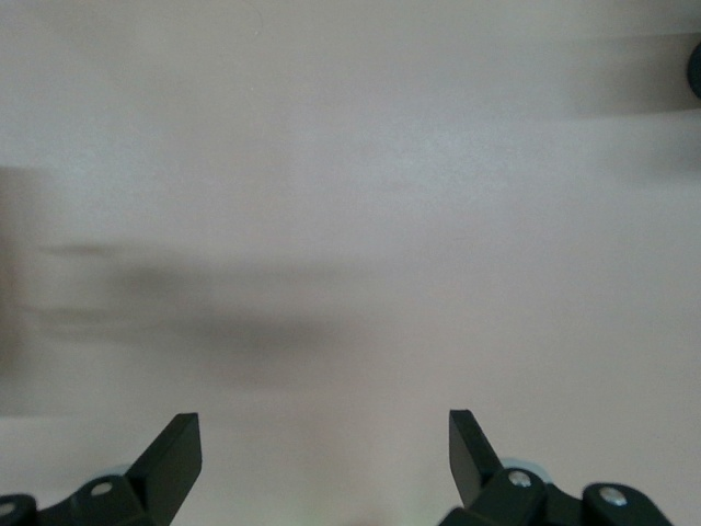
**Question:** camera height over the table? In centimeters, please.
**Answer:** 61.3 centimetres

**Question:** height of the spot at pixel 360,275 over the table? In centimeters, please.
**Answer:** 0.0 centimetres

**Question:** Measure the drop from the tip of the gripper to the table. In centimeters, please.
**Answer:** 46.0 centimetres

